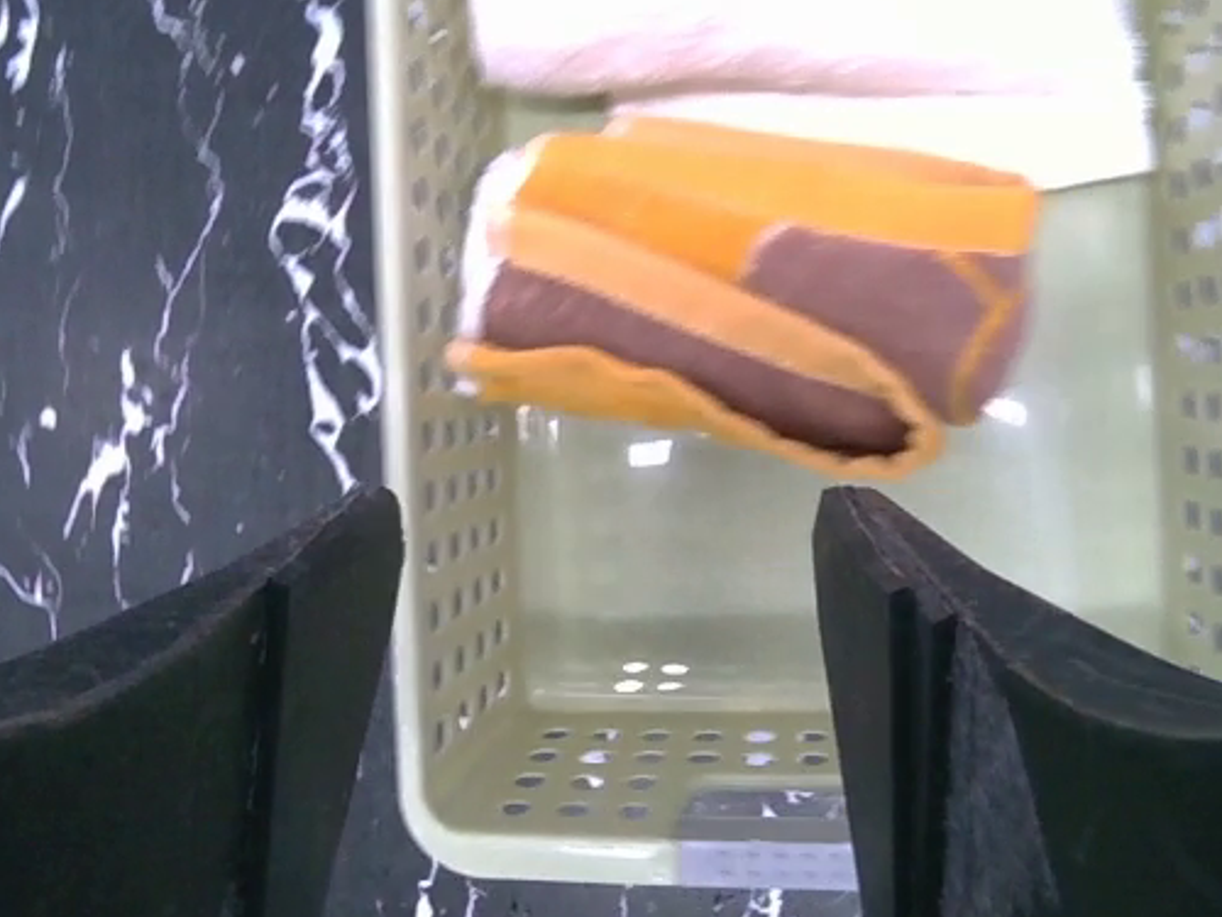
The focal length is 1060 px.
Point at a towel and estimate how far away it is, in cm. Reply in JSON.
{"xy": [751, 287], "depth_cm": 24.5}
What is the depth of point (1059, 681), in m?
0.076
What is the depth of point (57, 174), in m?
0.349
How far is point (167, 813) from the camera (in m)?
0.078
